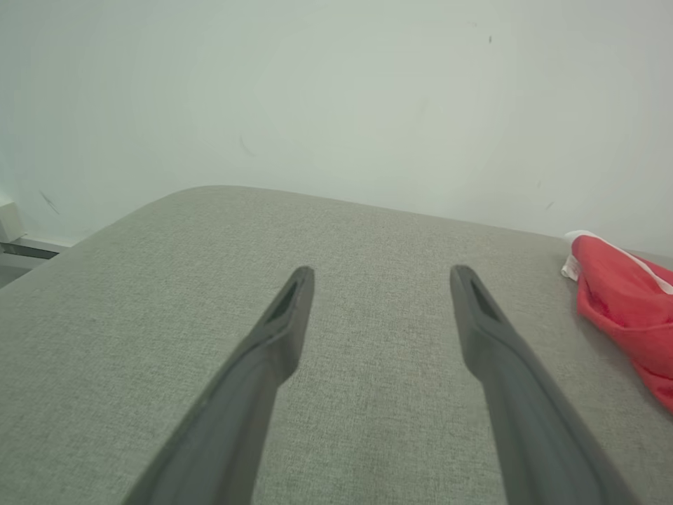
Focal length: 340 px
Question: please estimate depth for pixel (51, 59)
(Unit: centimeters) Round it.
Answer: around 64 cm

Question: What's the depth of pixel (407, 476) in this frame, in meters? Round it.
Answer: around 0.17 m

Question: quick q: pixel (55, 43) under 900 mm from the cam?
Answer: yes

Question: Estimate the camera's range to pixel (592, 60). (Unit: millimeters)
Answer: around 480 mm

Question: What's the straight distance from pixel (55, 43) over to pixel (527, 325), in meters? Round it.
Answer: around 0.86 m

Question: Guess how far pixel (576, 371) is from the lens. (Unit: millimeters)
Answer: around 224 mm

